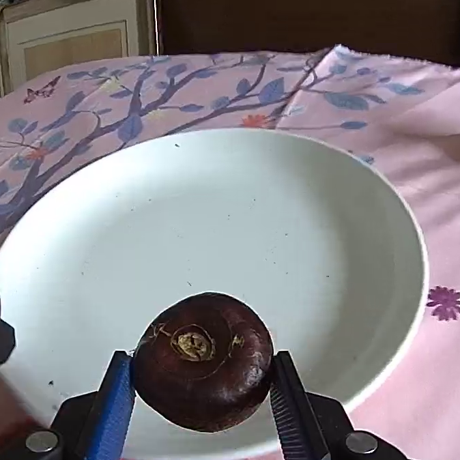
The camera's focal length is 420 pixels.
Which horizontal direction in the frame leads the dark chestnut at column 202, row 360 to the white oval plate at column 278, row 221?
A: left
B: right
B
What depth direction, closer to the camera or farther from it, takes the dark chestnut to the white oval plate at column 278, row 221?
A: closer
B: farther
B
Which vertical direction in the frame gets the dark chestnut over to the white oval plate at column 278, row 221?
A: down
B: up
B
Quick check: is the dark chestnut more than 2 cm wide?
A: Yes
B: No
A
